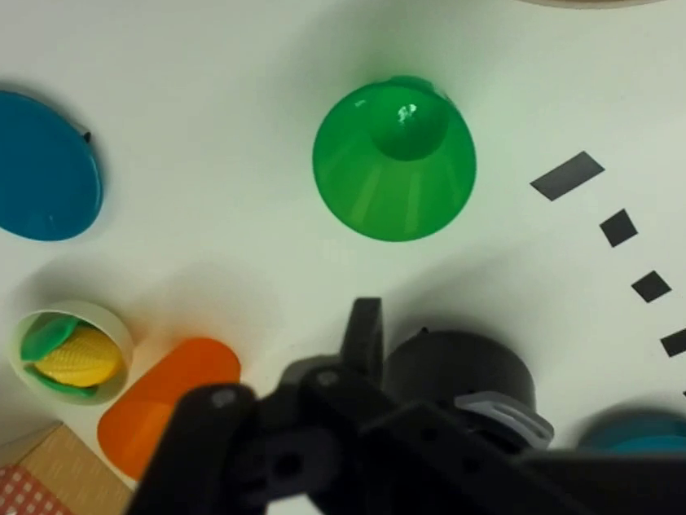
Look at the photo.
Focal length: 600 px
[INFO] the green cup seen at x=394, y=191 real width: 85 millimetres
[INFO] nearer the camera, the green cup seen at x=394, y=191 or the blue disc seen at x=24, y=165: the green cup
